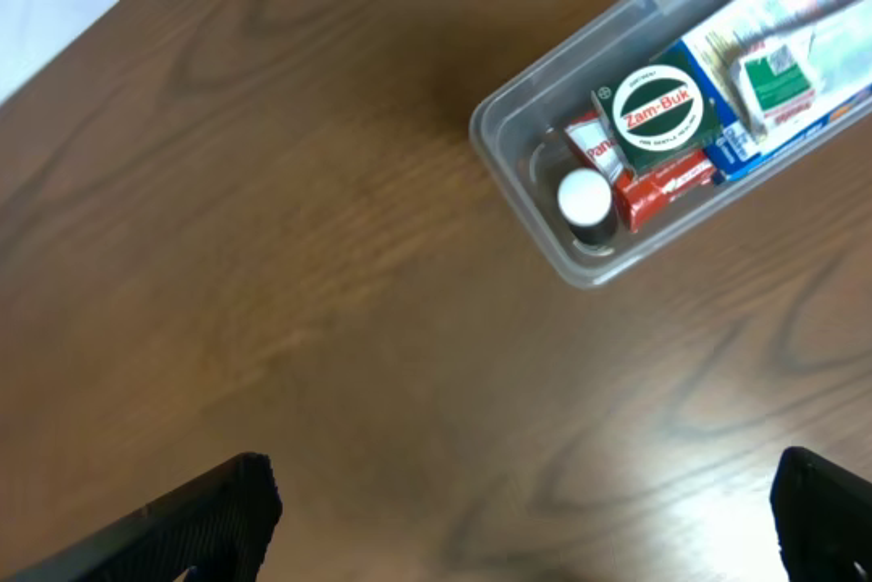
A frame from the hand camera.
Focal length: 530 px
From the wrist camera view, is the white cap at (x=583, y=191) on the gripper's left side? No
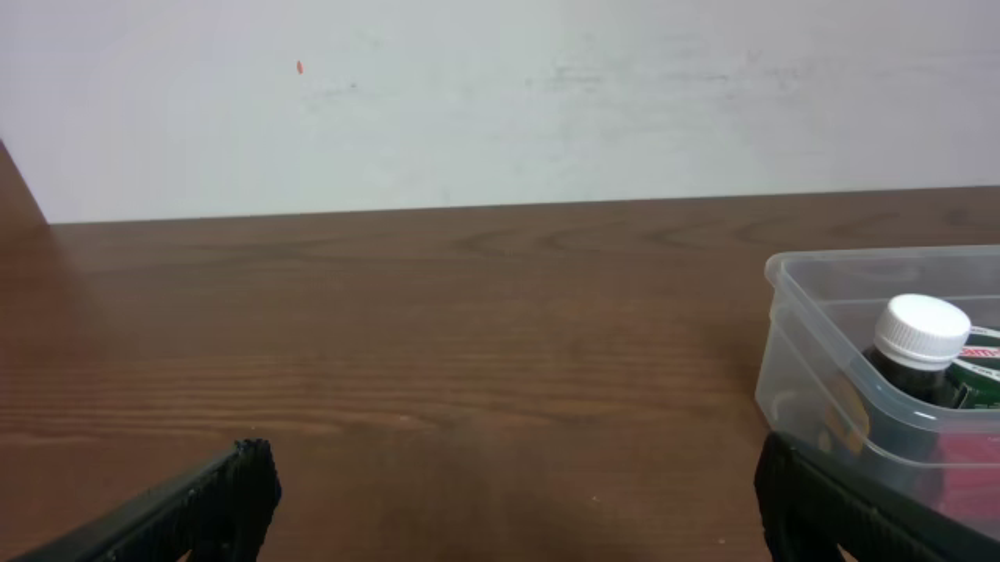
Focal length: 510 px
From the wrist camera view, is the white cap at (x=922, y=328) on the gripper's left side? No
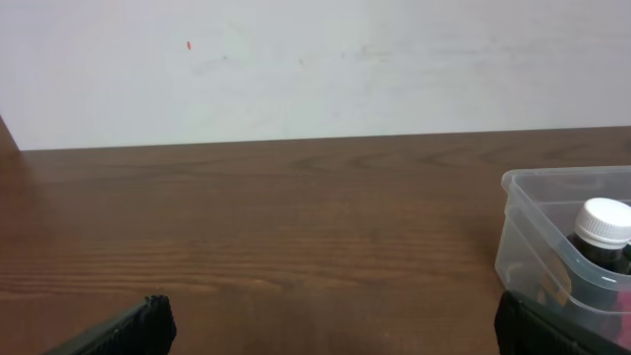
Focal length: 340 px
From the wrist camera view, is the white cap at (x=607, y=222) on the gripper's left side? No
